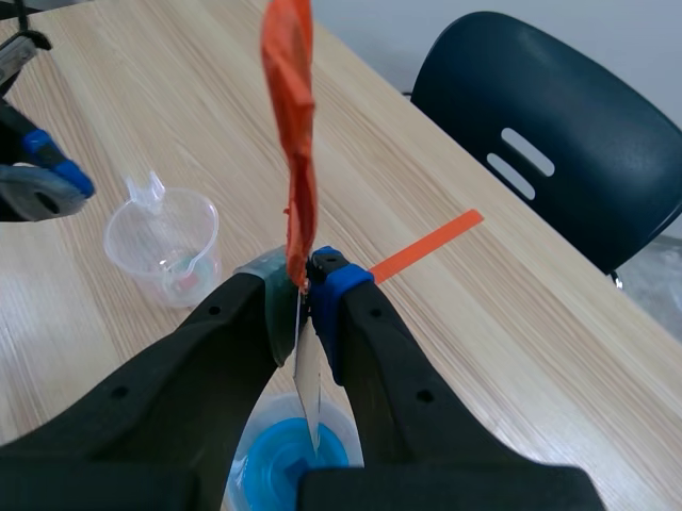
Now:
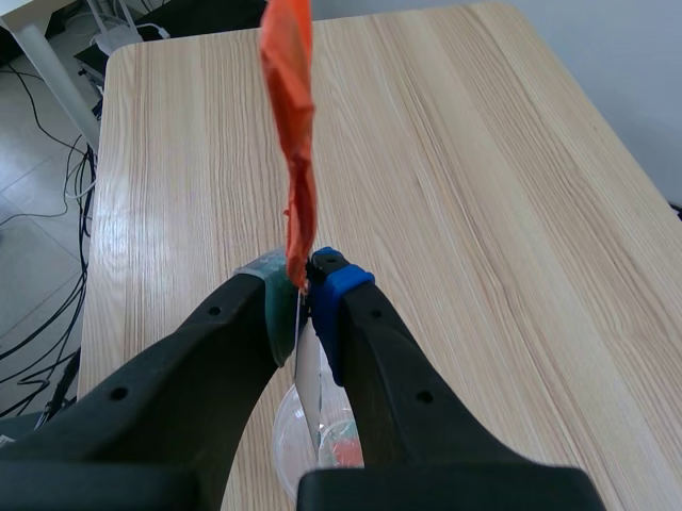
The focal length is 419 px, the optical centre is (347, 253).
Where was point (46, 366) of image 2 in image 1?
out of view
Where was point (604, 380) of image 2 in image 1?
[360, 185]
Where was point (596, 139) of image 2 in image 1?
[331, 46]
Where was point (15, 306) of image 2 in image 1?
out of view
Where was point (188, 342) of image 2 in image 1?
on the gripper
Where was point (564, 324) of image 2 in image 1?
[328, 160]
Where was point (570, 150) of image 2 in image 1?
[314, 56]
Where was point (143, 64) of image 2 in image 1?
out of view
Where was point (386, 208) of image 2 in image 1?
[181, 122]
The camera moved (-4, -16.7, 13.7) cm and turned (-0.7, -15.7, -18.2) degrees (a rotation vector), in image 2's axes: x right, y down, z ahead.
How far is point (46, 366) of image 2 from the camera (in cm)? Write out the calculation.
Same point in image 1: out of view, so can't triangulate
Depth by eye ~ 119.0 cm
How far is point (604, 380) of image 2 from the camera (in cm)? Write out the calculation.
Same point in image 1: (360, 185)
Lens distortion: small
With the camera's turn undone = (360, 185) rotated by (0.7, 15.7, 18.2) degrees = (500, 203)
Parallax in y = 203 - 380 = -177 px
Pixels from centre = 203 - 253 = -50 px
Depth = (focal length * move down - pixels from centre * move ahead) / parallax = (419 * (-16.7) - (-50) * 13.7) / (-177) = (-6997.3 - (-685)) / (-177) = -6312.3 / (-177) = 35.7 cm
